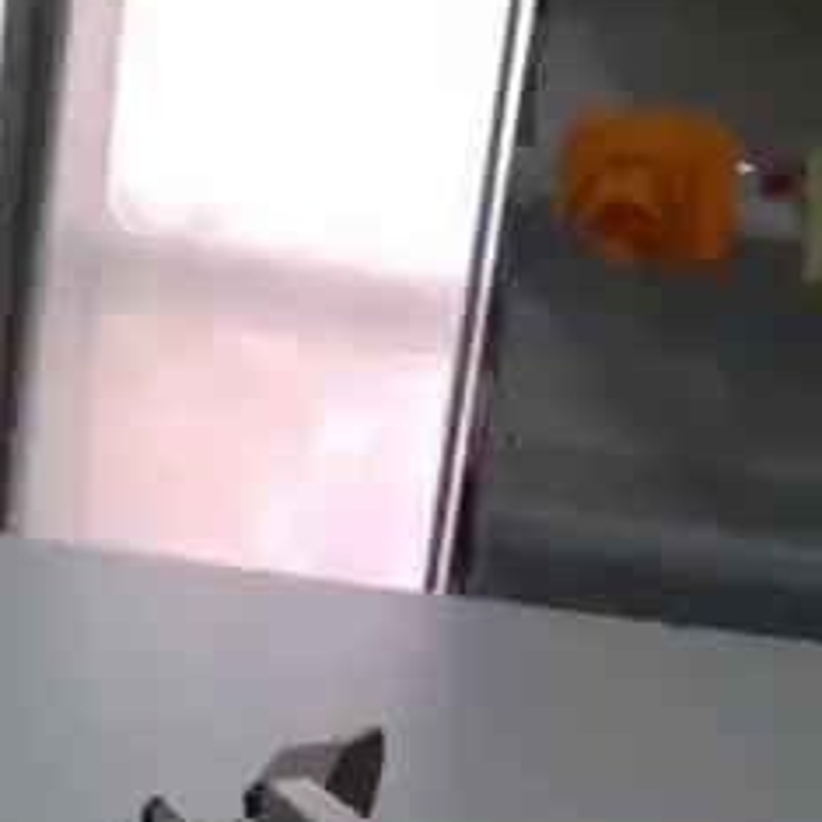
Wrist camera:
Operator: the orange garment at pixel <641, 176> how wide
[cm] Just the number.
Robot: 18.7
